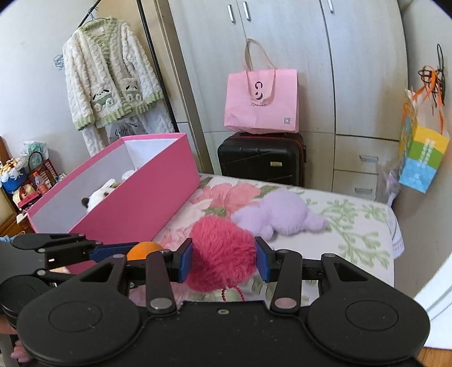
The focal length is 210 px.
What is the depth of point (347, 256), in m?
0.222
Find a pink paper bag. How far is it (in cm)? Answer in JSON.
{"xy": [262, 98], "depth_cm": 77.6}
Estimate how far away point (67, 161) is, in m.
1.332
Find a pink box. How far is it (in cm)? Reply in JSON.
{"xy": [134, 213], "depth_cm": 28.0}
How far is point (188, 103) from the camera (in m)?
1.242
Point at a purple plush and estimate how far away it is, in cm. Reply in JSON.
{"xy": [283, 212], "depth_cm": 26.4}
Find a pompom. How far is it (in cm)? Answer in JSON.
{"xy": [223, 258], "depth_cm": 13.0}
